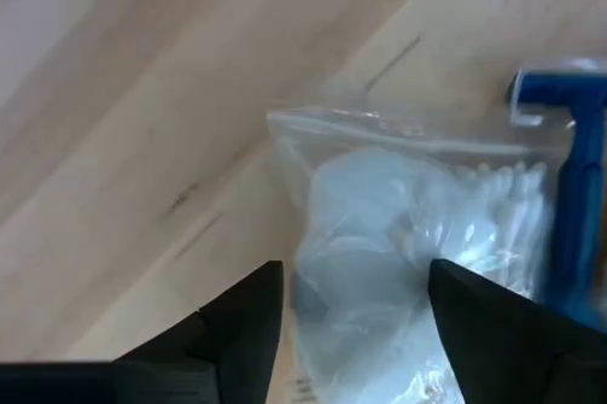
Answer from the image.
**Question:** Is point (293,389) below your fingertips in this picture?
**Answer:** Yes.

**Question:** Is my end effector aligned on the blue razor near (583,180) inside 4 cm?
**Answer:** No

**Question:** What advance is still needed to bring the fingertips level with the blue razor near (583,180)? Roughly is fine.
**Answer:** Still 2 cm.

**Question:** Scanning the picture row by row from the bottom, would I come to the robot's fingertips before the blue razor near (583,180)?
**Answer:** Yes.

